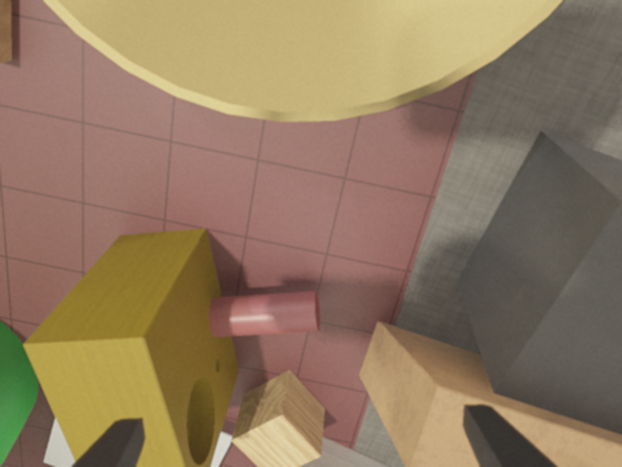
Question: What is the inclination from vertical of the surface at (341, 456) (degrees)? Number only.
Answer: 0

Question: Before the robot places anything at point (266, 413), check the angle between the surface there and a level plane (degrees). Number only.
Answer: 90

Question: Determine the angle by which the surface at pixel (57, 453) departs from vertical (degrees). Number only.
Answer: 90

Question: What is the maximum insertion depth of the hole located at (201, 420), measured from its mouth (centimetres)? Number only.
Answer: 1

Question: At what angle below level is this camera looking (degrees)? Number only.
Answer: 63

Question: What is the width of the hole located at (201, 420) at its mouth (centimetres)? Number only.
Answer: 3

